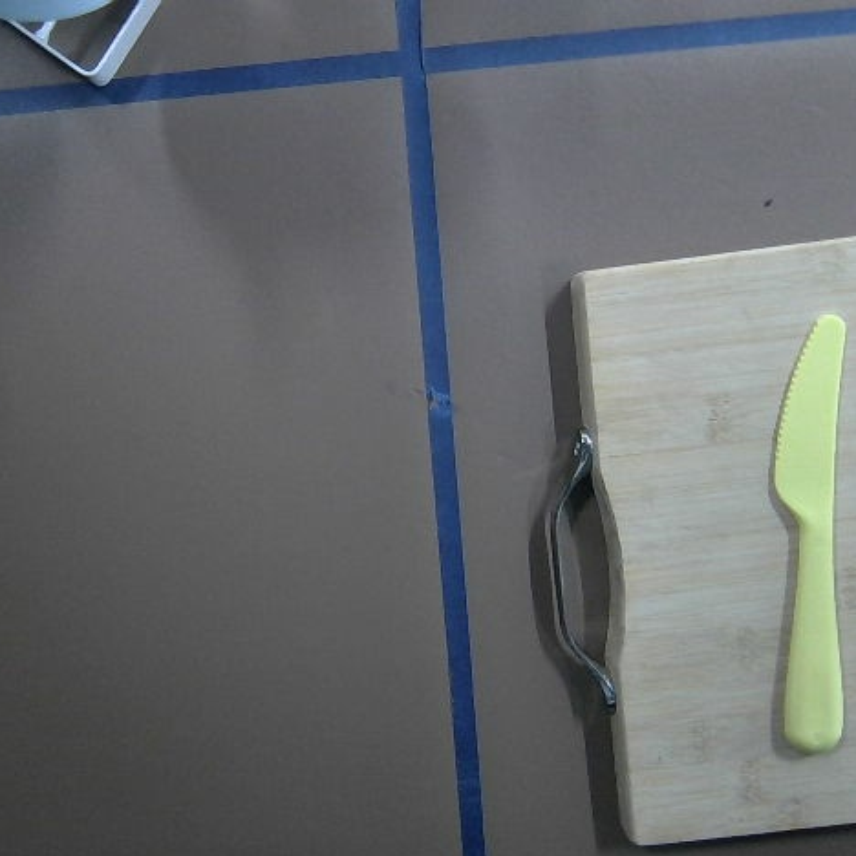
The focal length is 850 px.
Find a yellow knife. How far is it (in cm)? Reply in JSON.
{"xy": [811, 531], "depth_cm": 33.0}
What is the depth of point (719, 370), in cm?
32.6
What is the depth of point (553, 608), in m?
0.349
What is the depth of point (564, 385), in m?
0.341
